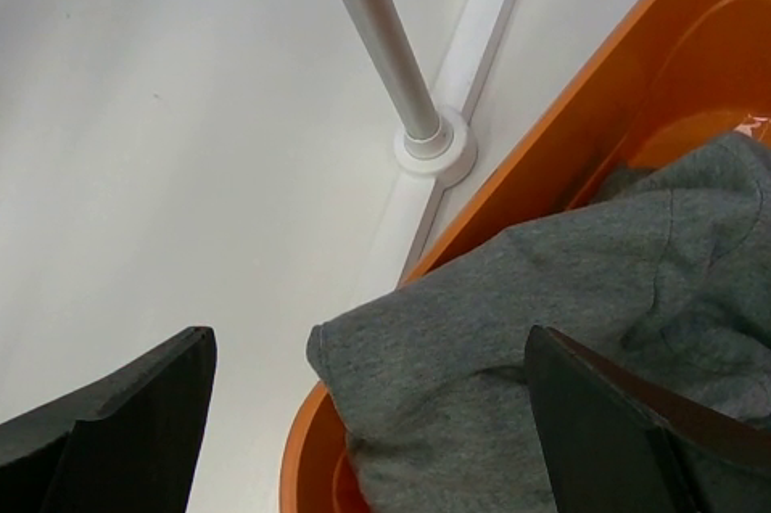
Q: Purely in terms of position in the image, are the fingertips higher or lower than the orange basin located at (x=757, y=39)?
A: Lower
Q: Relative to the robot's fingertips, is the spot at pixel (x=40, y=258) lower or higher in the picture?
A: Higher
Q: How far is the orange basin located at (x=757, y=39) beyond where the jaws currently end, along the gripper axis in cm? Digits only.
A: 22.9
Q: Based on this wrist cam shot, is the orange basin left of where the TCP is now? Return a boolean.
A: False
